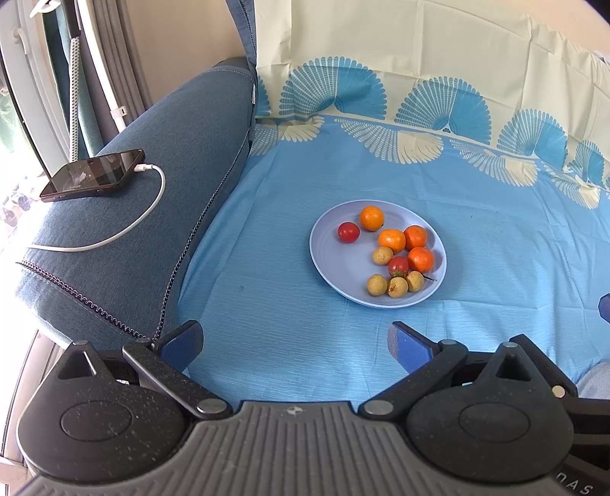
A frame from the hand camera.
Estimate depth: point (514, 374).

Point (514, 374) lies at roughly 0.071 m from the camera.

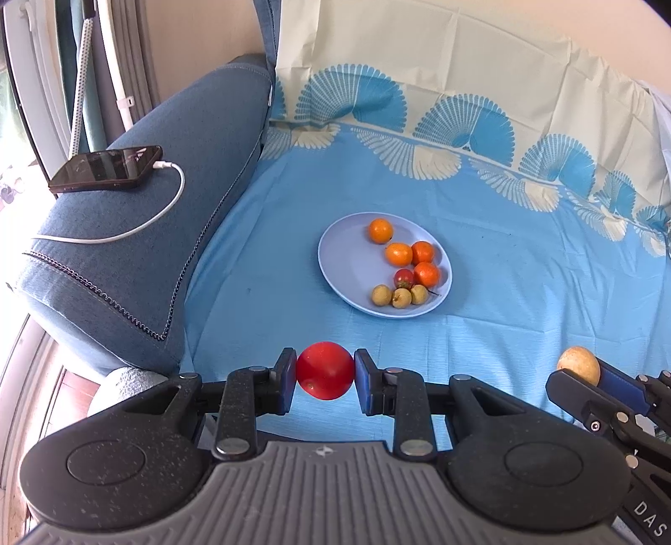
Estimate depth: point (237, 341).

Point (237, 341) lies at roughly 0.360 m from the camera.

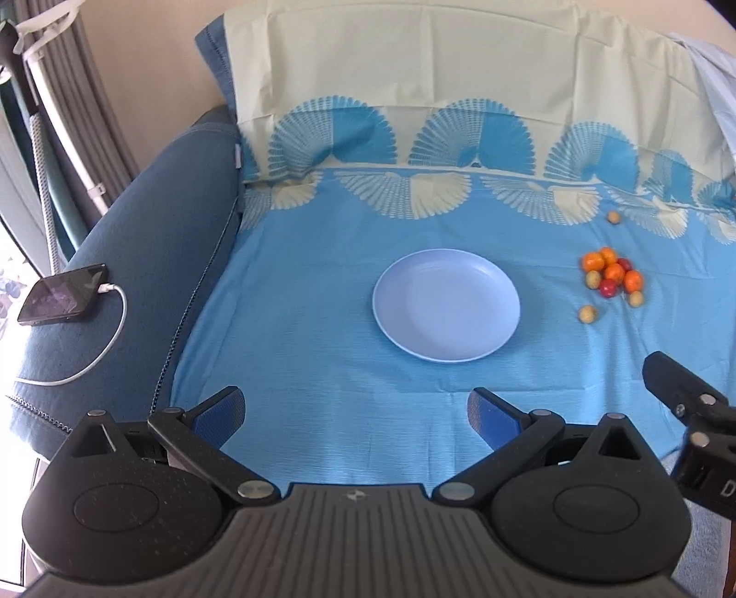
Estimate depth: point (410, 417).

Point (410, 417) lies at roughly 0.363 m from the camera.

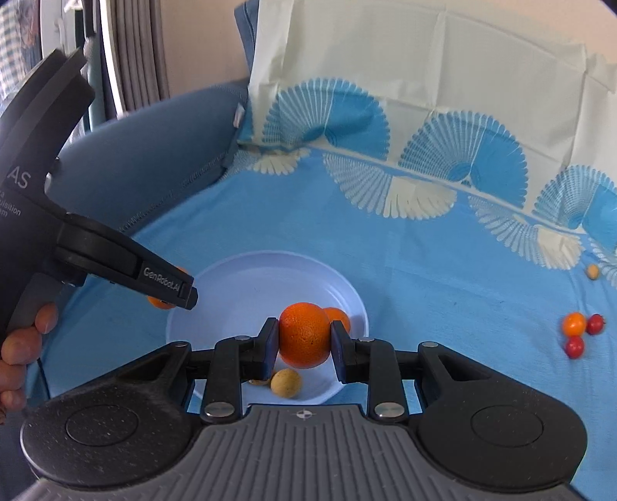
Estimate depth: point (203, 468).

Point (203, 468) lies at roughly 0.039 m from the camera.

